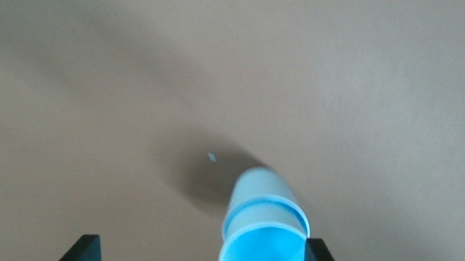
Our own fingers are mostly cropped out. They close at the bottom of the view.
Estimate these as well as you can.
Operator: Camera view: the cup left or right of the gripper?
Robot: right
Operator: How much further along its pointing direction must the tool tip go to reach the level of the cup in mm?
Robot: roughly 89 mm
